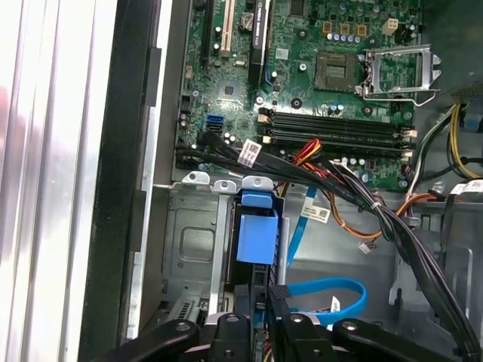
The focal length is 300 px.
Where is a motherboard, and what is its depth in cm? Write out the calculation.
Position in the image: (279, 71)
Endpoints: (183, 81), (413, 96)
Apparent size = sqrt((413 - 183)**2 + (96 - 81)**2) = 230 px
Physical size ~ 23.6 cm
Distance from the camera = focal length * physical size / apparent size = 300 * 23.6 / 230 = 30.8 cm
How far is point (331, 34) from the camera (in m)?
0.313
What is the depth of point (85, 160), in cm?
32.4
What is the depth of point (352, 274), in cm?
32.1
